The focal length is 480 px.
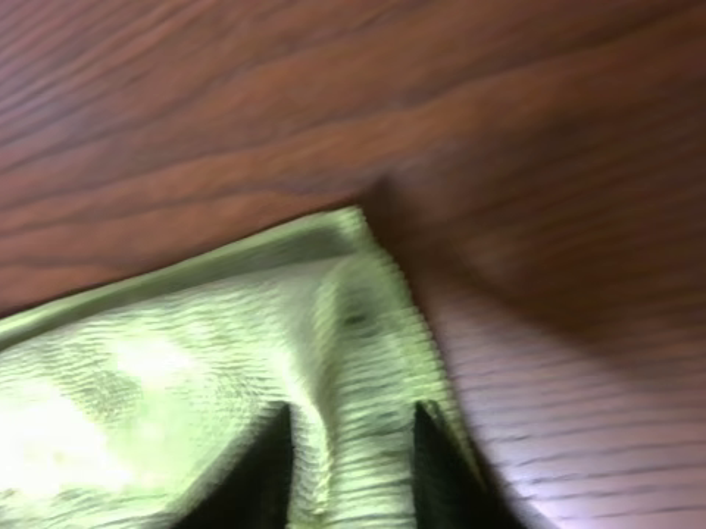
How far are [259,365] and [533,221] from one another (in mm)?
85

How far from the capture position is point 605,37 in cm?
11.4

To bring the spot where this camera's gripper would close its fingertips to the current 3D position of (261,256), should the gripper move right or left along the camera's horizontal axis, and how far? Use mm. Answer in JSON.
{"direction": "left", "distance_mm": 29}

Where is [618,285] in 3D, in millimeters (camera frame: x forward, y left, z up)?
(116, -65, -5)

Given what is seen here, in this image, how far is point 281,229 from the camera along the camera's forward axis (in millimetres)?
153

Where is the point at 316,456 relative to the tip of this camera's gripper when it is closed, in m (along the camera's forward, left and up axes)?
(0.041, 0.009, -0.020)

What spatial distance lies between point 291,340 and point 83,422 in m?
0.095

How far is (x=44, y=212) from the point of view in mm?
199

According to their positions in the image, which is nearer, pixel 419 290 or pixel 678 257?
pixel 678 257

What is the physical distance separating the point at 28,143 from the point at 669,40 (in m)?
0.231

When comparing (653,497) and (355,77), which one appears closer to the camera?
(653,497)

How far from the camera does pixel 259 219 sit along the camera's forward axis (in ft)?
0.512

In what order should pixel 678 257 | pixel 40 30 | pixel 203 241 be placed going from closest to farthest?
1. pixel 678 257
2. pixel 203 241
3. pixel 40 30

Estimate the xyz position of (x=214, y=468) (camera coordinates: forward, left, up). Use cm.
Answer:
(16.2, 4.7, -6.9)

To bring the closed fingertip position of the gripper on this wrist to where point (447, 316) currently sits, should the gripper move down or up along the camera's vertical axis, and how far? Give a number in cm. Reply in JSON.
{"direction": "up", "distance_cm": 2.0}

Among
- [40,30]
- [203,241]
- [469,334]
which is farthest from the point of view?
[40,30]

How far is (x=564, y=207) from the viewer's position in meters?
0.120

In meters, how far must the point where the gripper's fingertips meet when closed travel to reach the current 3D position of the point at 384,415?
0.041

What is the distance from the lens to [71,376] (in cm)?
15.9

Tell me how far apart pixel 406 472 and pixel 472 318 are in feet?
0.155

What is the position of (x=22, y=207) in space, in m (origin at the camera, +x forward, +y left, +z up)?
(0.205, 0.144, 0.025)

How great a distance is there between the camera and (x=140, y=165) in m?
0.176

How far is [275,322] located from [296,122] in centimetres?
6.4

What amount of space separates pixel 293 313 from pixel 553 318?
0.067 meters

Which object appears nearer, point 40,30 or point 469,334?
point 469,334

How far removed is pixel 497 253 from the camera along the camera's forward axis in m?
0.127

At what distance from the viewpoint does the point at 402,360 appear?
5.23 inches
